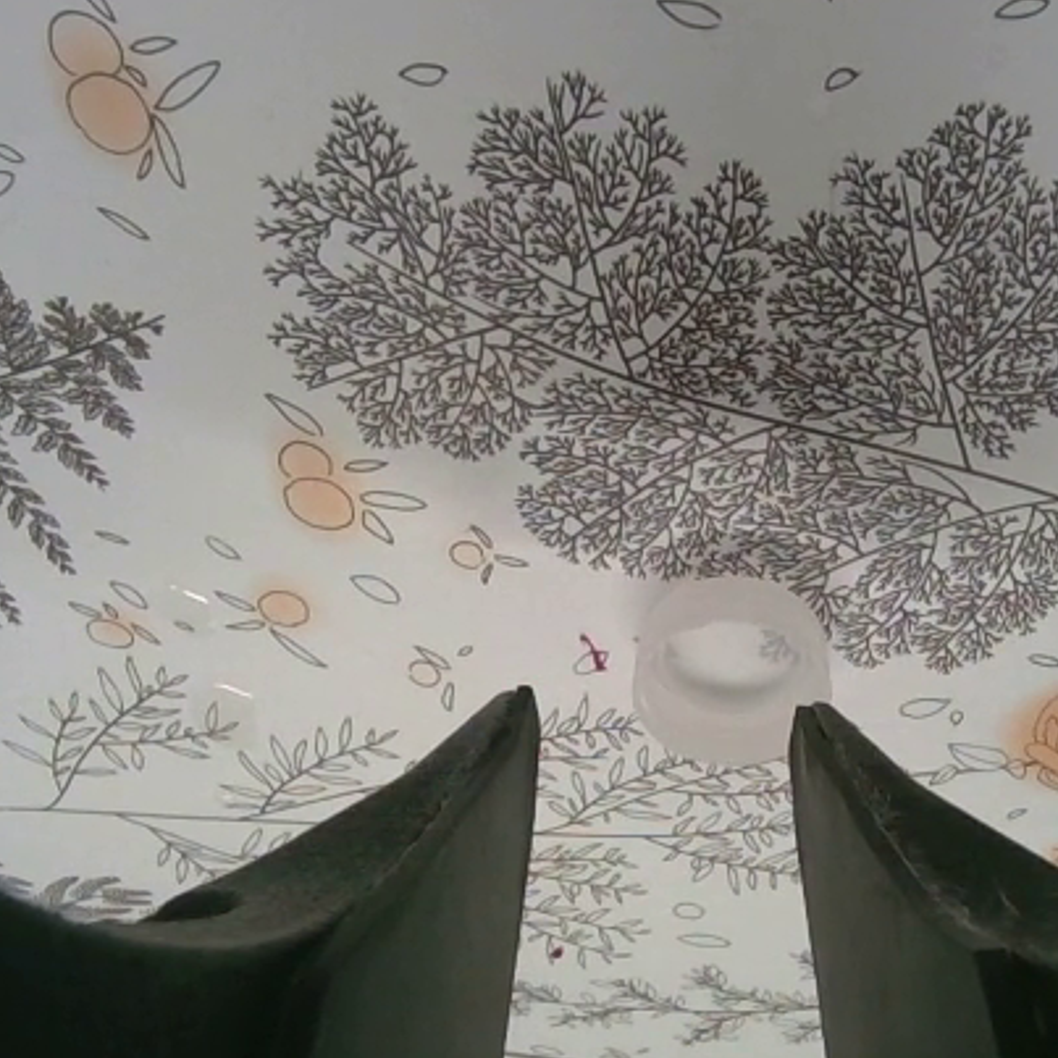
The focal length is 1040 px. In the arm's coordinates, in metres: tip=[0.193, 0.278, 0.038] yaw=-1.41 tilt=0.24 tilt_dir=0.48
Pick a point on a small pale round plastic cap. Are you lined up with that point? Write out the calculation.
Small pale round plastic cap: pixel (731, 657)
Where the gripper would land: (678, 599)
Gap right in the picture ≈ 0.009 m
Gap up in the picture ≈ -0.013 m
Picture right, in the arm's axes = (cos(yaw), sin(yaw)) = (cos(-1.41), sin(-1.41)) = (0.160, -0.987)
Picture up, in the arm's axes = (-sin(yaw), cos(yaw)) = (0.987, 0.160)
Move = gap right × picture right + gap up × picture up = 0.009 × (0.160, -0.987) + (-0.013) × (0.987, 0.160) = (-0.011, -0.011) m
Target = tip + move = (0.193, 0.278) + (-0.011, -0.011) = (0.182, 0.267) m
Distance to move = √((-0.011)² + (-0.011)²) = 0.016 m
Lined up (within 0.02 m)? 0.016 < 0.02, so yes
